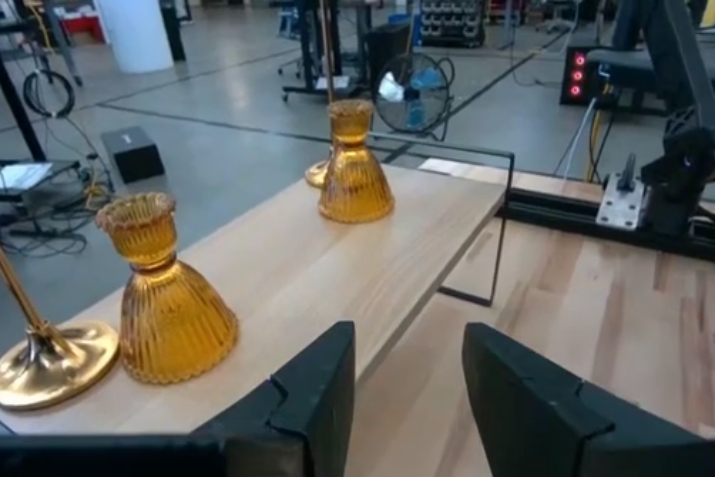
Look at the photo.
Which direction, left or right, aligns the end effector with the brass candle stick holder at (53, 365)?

Left.

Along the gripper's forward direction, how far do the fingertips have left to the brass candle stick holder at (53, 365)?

About 0.120 metres.

